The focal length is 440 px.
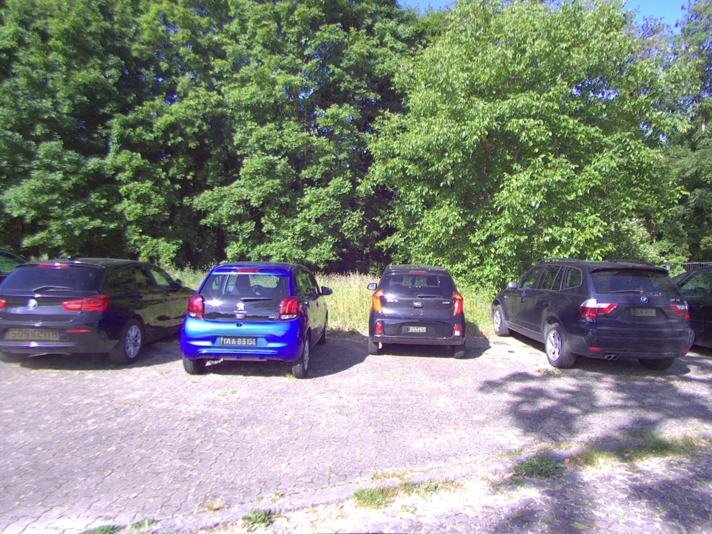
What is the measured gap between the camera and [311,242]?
1880 centimetres

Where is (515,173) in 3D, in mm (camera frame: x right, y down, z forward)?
(4846, -2699, 13109)

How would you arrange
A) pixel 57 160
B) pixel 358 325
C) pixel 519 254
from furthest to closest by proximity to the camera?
1. pixel 57 160
2. pixel 519 254
3. pixel 358 325

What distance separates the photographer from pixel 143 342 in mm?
7473

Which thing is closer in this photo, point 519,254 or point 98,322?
point 98,322

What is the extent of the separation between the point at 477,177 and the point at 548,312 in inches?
374

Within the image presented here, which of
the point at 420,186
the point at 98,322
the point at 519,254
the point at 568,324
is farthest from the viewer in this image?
the point at 420,186

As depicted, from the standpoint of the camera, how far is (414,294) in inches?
270

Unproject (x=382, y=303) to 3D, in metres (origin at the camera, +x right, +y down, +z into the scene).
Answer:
(0.42, 0.57, 7.01)

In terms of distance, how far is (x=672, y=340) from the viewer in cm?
588

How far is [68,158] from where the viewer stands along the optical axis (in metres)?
17.5

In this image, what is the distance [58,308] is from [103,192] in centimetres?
1487

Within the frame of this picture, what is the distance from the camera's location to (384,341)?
7.81 metres

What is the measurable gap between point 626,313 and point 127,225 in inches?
720

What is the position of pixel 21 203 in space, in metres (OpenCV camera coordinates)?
(-12.40, -2.26, 16.65)

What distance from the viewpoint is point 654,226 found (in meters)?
26.5

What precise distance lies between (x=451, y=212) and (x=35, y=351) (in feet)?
38.2

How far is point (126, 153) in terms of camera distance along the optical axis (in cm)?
1807

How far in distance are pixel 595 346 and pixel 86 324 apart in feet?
22.2

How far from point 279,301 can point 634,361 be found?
5.72 meters

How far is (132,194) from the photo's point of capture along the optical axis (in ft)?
60.2

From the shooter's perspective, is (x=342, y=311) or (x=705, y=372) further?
(x=342, y=311)

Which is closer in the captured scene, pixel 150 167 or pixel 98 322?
pixel 98 322
